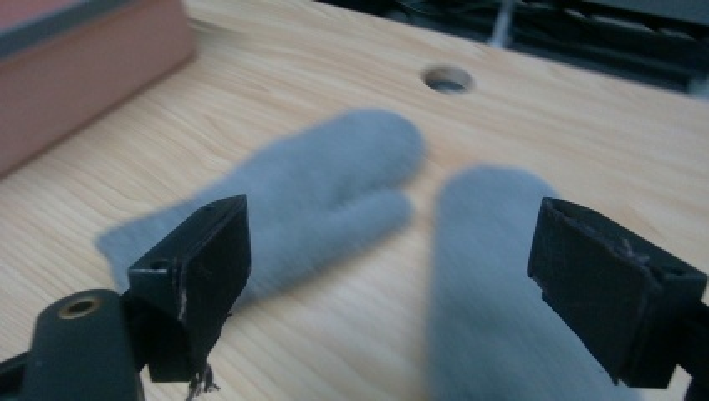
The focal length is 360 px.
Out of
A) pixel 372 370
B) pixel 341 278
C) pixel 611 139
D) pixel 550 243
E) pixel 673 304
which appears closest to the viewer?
pixel 673 304

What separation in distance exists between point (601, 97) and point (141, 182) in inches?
15.96

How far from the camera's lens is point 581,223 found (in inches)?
3.08

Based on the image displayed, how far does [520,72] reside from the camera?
0.36 m

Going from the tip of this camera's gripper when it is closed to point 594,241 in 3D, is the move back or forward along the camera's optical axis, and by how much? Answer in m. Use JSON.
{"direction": "back", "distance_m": 0.039}

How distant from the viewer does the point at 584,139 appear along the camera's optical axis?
11.83 inches

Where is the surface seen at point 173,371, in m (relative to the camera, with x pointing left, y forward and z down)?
(0.033, 0.067, 0.032)

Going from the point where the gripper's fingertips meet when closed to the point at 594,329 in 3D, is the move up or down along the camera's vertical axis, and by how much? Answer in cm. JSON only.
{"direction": "down", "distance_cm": 2.0}

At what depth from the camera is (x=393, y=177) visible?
26.0cm

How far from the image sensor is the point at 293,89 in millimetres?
348

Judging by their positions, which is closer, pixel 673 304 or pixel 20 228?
pixel 673 304

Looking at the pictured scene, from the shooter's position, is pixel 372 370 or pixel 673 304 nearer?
pixel 673 304

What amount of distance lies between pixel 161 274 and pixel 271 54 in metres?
0.37

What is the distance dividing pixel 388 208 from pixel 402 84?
16.5cm

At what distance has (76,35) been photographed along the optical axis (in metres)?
0.27

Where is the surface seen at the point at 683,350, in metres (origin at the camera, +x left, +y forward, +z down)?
(-0.057, 0.063, 0.026)

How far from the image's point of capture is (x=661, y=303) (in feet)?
0.20

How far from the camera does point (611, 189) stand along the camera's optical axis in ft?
0.87

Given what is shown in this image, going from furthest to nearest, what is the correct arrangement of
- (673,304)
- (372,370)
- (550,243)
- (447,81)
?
(447,81)
(372,370)
(550,243)
(673,304)

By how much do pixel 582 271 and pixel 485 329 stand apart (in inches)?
4.70

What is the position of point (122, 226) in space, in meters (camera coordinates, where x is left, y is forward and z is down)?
(0.135, 0.211, 0.015)

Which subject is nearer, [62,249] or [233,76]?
[62,249]

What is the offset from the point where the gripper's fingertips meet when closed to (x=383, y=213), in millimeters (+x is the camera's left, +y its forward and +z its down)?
(-10, 124, 2)

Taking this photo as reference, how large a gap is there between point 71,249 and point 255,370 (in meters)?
0.15

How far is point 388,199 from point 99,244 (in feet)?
0.56

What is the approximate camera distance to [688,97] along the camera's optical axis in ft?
1.11

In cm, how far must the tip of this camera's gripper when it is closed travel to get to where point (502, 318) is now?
11.2
